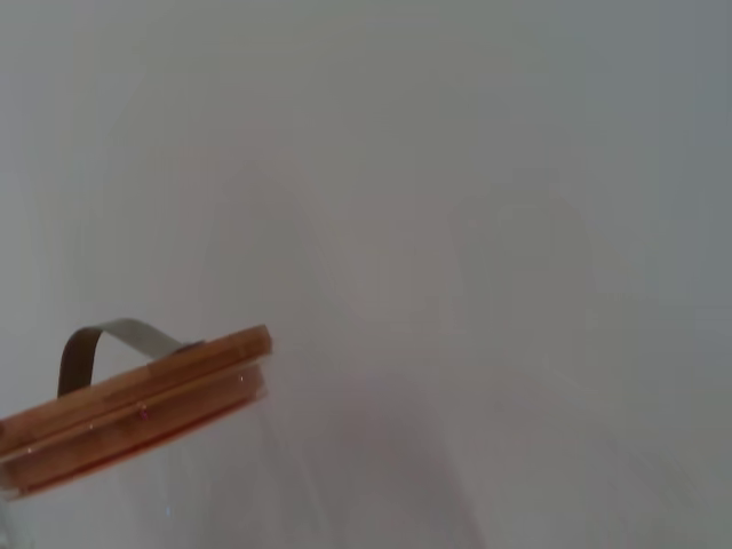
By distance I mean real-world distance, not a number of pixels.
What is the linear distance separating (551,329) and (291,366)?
17.3 centimetres

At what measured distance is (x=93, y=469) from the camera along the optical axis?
0.939 feet

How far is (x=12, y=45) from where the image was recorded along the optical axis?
519mm

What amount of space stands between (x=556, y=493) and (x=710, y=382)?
4.32 inches

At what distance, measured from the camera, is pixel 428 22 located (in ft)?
1.406

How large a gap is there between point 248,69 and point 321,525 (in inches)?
12.15

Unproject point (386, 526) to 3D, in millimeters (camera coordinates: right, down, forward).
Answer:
(8, 163, 454)

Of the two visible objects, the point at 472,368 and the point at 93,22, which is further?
the point at 93,22

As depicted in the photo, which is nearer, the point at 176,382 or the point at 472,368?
the point at 176,382

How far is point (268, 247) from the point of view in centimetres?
46.7

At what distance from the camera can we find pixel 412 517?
44.8 cm

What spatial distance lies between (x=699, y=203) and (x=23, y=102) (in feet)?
1.535

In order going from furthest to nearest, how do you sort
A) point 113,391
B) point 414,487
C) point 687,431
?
point 414,487, point 687,431, point 113,391

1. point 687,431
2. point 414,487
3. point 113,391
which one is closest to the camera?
point 113,391

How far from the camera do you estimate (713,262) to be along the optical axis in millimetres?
387

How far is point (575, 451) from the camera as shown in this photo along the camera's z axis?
1.358 ft

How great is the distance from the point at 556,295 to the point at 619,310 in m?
0.036

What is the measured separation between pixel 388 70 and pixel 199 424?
0.821 ft

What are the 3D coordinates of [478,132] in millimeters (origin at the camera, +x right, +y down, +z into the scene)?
(64, -88, 421)

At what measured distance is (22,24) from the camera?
515 millimetres

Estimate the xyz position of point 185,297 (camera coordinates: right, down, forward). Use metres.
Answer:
(-0.132, 0.015, 0.489)

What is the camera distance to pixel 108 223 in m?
0.504

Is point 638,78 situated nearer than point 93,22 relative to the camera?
Yes
